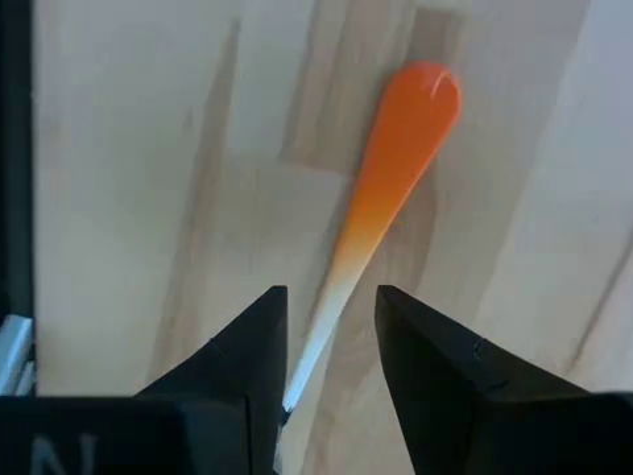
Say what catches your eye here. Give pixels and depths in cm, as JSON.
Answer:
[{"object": "orange-handled fork", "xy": [389, 157], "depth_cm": 12.1}]

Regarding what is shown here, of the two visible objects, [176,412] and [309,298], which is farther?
[309,298]

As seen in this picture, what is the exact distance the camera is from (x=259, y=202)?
12.6 cm

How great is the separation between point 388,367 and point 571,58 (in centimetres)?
9.4

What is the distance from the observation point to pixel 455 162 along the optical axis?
0.12m

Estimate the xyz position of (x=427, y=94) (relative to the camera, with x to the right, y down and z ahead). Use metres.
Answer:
(0.030, -0.038, 0.116)

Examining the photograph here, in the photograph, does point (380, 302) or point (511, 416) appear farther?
point (380, 302)

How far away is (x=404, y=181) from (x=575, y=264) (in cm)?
6.1

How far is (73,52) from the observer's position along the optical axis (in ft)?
0.36

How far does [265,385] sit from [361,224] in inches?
2.75

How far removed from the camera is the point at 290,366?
0.474 ft

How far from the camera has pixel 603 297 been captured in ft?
0.45

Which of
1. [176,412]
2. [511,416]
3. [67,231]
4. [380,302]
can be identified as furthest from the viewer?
[67,231]

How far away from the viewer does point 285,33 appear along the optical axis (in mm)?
111

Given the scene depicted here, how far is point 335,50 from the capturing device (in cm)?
11.3

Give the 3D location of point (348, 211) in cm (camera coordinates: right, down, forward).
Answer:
(0.9, -0.8, 12.7)

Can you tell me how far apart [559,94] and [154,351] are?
5.68 inches

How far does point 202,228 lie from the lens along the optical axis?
0.420 ft
